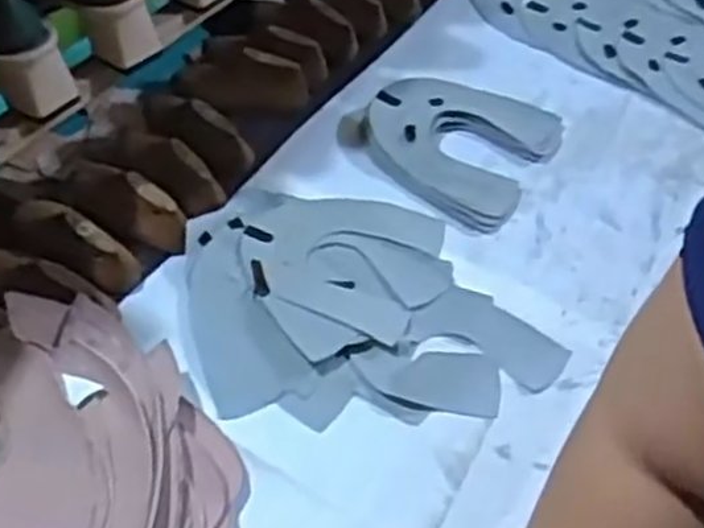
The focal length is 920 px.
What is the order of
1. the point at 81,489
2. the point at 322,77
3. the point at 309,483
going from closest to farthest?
the point at 81,489 < the point at 309,483 < the point at 322,77

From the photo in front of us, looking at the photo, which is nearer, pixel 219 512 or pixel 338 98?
pixel 219 512

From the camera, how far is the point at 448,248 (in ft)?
2.664

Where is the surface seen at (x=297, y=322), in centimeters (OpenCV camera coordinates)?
(-4.3, 4.7, 75.3)

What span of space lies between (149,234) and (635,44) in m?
0.559

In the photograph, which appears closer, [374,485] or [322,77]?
[374,485]

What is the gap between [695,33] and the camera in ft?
3.219

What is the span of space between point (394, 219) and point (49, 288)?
0.962 feet

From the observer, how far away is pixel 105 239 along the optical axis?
76.6 cm

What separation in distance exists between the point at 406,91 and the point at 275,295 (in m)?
0.267

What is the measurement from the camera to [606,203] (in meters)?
0.844

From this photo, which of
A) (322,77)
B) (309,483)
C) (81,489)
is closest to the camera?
(81,489)

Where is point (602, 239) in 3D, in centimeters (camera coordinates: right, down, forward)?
(22.8, -2.2, 81.9)

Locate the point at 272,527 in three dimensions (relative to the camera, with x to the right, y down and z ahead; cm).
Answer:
(-5.5, 18.8, 66.6)

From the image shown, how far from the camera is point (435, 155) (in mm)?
863

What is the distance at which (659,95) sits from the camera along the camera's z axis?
3.069ft

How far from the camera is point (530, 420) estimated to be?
70.1 cm

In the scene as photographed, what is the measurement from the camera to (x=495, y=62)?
96.2 cm

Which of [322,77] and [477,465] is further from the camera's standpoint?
[322,77]

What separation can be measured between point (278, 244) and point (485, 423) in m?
0.243

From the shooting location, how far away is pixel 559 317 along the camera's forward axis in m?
0.764

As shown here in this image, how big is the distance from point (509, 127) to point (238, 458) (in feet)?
1.371

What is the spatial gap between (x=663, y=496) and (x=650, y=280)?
1.312 feet
